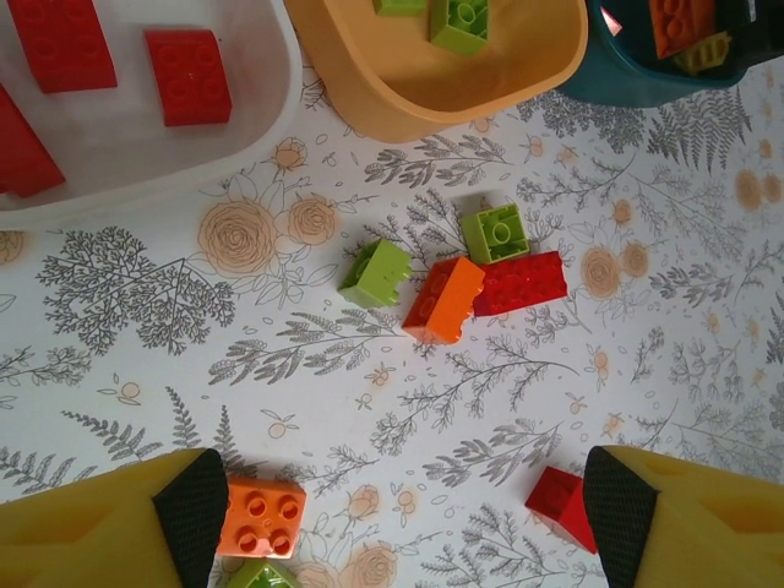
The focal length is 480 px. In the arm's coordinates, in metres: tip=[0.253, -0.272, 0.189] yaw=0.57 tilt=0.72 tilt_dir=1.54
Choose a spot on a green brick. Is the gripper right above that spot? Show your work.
Green brick: pixel (458, 21)
Where the gripper would land: (257, 399)
Gap right in the image ≈ 0.112 m
Gap up in the image ≈ 0.226 m
Image right, in the arm's axes = (cos(yaw), sin(yaw)) = (cos(0.57), sin(0.57)) = (0.842, 0.540)
Image up, in the arm's axes = (-sin(yaw), cos(yaw)) = (-0.540, 0.842)
Move = gap right × image right + gap up × image up = 0.112 × (0.842, 0.540) + 0.226 × (-0.540, 0.842) = (-0.028, 0.251) m
Goal = tip + move = (0.253, -0.272) + (-0.028, 0.251) = (0.225, -0.021) m
Distance to move = √((-0.028)² + 0.251²) = 0.253 m
Lined up (within 0.02 m)? 0.253 ≥ 0.02, so no
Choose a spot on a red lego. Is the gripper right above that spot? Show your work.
Red lego: pixel (186, 55)
Where the gripper would land: (257, 399)
Gap right in the image ≈ -0.041 m
Gap up in the image ≈ 0.166 m
Image right, in the arm's axes = (cos(yaw), sin(yaw)) = (cos(0.57), sin(0.57)) = (0.842, 0.540)
Image up, in the arm's axes = (-sin(yaw), cos(yaw)) = (-0.540, 0.842)
Move = gap right × image right + gap up × image up = -0.041 × (0.842, 0.540) + 0.166 × (-0.540, 0.842) = (-0.124, 0.118) m
Goal = tip + move = (0.253, -0.272) + (-0.124, 0.118) = (0.129, -0.154) m
Distance to move = √((-0.124)² + 0.118²) = 0.171 m
Lined up (within 0.02 m)? 0.171 ≥ 0.02, so no
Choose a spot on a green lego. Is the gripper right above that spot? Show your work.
Green lego: pixel (380, 268)
Where the gripper would land: (257, 399)
Gap right in the image ≈ 0.056 m
Gap up in the image ≈ 0.067 m
Image right, in the arm's axes = (cos(yaw), sin(yaw)) = (cos(0.57), sin(0.57)) = (0.842, 0.540)
Image up, in the arm's axes = (-sin(yaw), cos(yaw)) = (-0.540, 0.842)
Move = gap right × image right + gap up × image up = 0.056 × (0.842, 0.540) + 0.067 × (-0.540, 0.842) = (0.011, 0.087) m
Goal = tip + move = (0.253, -0.272) + (0.011, 0.087) = (0.264, -0.185) m
Distance to move = √(0.011² + 0.087²) = 0.088 m
Lined up (within 0.02 m)? 0.088 ≥ 0.02, so no
